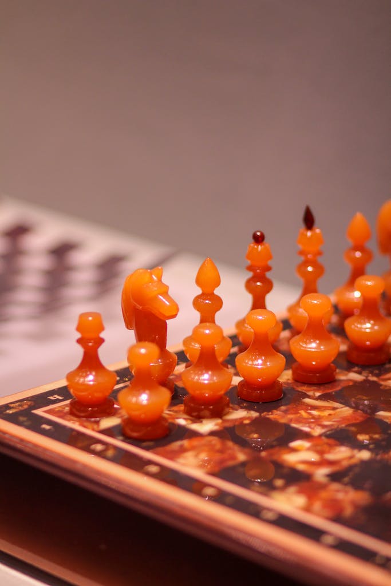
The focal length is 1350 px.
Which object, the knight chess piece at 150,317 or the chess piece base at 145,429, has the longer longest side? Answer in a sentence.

In the comparison of the knight chess piece at 150,317 and the chess piece base at 145,429, the larger is the knight chess piece.

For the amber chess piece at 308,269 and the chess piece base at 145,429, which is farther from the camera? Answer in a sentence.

Out of the amber chess piece at 308,269 and the chess piece base at 145,429, the one further from the camera is the amber chess piece.

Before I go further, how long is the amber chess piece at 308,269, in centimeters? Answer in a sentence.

Measured along its longest side, the amber chess piece at 308,269 is about 6.1 cm.

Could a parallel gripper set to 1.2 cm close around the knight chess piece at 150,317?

no

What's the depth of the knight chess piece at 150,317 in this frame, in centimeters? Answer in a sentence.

Looking through the camera, the knight chess piece at 150,317 is about 59.5 cm away.

